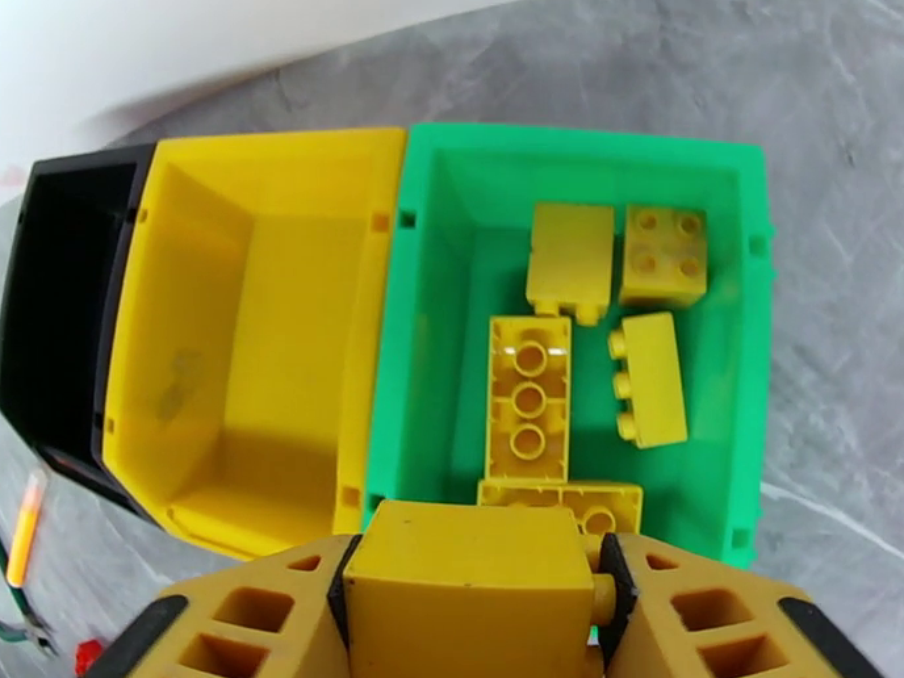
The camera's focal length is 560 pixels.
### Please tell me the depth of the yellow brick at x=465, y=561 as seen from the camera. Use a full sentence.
The range from the camera to the yellow brick at x=465, y=561 is 0.076 meters.

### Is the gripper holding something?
Yes, it is holding a yellow block.

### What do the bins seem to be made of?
Hard plastic

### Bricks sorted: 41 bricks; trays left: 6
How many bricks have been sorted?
41 bricks

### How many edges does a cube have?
Twelve edges

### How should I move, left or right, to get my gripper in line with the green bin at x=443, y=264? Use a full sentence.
To center on the green bin at x=443, y=264, the arm must translate left.

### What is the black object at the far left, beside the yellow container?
It is an open black bin.

